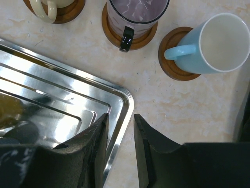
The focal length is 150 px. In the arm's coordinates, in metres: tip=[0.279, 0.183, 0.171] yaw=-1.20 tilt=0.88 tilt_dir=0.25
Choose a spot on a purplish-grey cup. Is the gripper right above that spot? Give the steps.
Purplish-grey cup: at (135, 11)
Spot straight below the gripper: (110, 105)
Error right in the picture ≈ 0.042 m
Error up in the picture ≈ 0.178 m
Picture right, in the arm's axes = (cos(yaw), sin(yaw)) = (cos(-1.20), sin(-1.20)) = (0.362, -0.932)
Picture up, in the arm's axes = (-sin(yaw), cos(yaw)) = (0.932, 0.362)
Move = error right × picture right + error up × picture up = 0.042 × (0.362, -0.932) + 0.178 × (0.932, 0.362) = (0.181, 0.025) m
New position = tip + move = (0.279, 0.183) + (0.181, 0.025) = (0.460, 0.208) m
Distance to move = √(0.181² + 0.025²) = 0.183 m
Lined up (within 0.02 m)? 0.183 ≥ 0.02, so no
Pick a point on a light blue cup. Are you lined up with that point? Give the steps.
Light blue cup: at (213, 47)
Spot straight below the gripper: (110, 105)
Error right in the picture ≈ 0.182 m
Error up in the picture ≈ 0.109 m
Picture right, in the arm's axes = (cos(yaw), sin(yaw)) = (cos(-1.20), sin(-1.20)) = (0.362, -0.932)
Picture up, in the arm's axes = (-sin(yaw), cos(yaw)) = (0.932, 0.362)
Move = error right × picture right + error up × picture up = 0.182 × (0.362, -0.932) + 0.109 × (0.932, 0.362) = (0.167, -0.130) m
New position = tip + move = (0.279, 0.183) + (0.167, -0.130) = (0.446, 0.053) m
Distance to move = √(0.167² + (-0.130)²) = 0.212 m
Lined up (within 0.02 m)? 0.212 ≥ 0.02, so no
